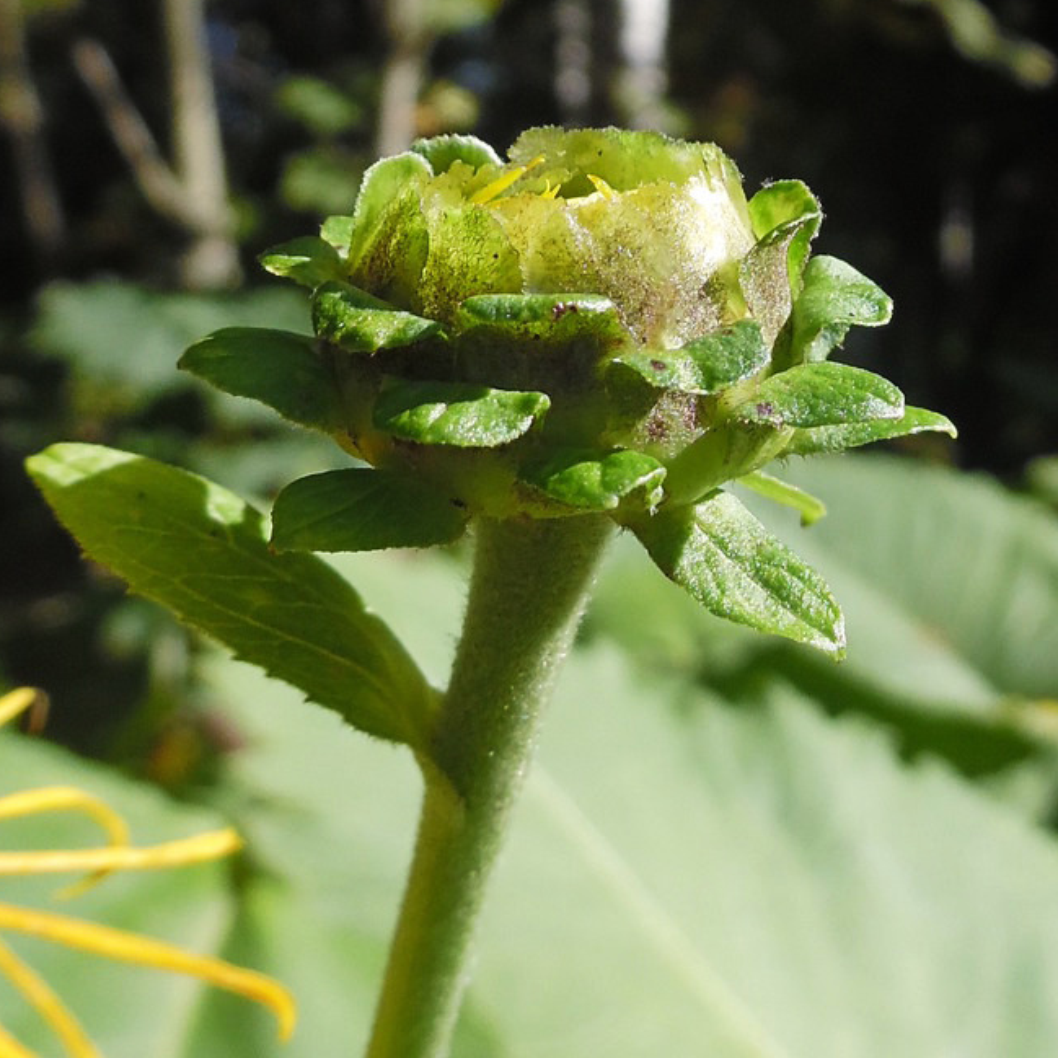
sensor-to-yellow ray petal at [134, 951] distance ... 5.1 inches.
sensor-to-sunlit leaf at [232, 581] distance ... 4.9 inches.
